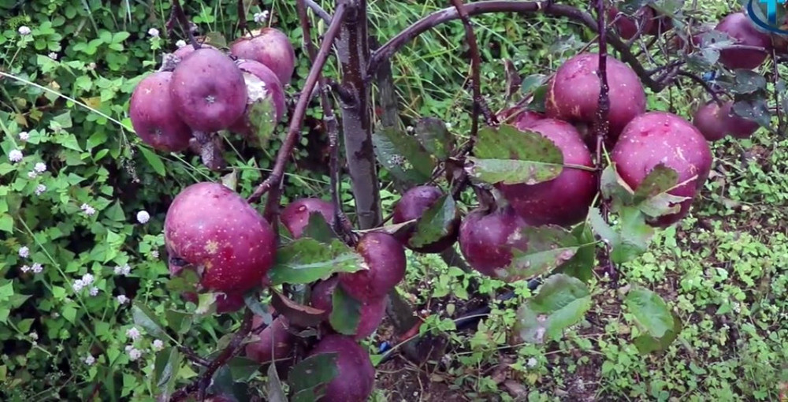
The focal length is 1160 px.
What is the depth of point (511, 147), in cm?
89.9
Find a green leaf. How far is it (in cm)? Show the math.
Location: (514, 157)
Opposite edges: (469, 157), (563, 160)
Apparent size = √((563 − 469)² + (160 − 157)²) = 94 px
Real size ≈ 7.3 cm
Depth = focal length × real size ÷ apparent size = 1160 × 7.3 ÷ 94 = 90.1 cm
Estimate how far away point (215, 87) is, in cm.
91.1
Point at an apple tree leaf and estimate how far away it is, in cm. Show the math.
Location: (553, 309)
Opposite edges: (520, 336), (584, 283)
Apparent size = √((584 − 520)² + (336 − 283)²) = 83 px
Real size ≈ 6.4 cm
Depth = focal length × real size ÷ apparent size = 1160 × 6.4 ÷ 83 = 89.4 cm
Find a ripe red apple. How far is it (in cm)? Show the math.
Location: (666, 151)
Opposite edges: (630, 123), (699, 190)
Apparent size = √((699 − 630)² + (190 − 123)²) = 96 px
Real size ≈ 7.4 cm
Depth = focal length × real size ÷ apparent size = 1160 × 7.4 ÷ 96 = 89.4 cm
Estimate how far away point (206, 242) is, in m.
0.875
